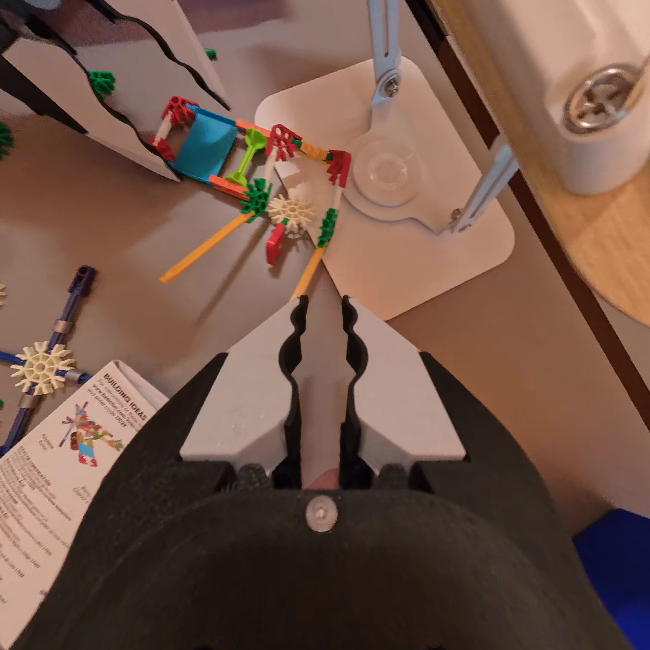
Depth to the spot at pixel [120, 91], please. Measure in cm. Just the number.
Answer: 24
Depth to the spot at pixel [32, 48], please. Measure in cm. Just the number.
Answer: 14
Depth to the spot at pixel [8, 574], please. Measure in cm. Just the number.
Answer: 16
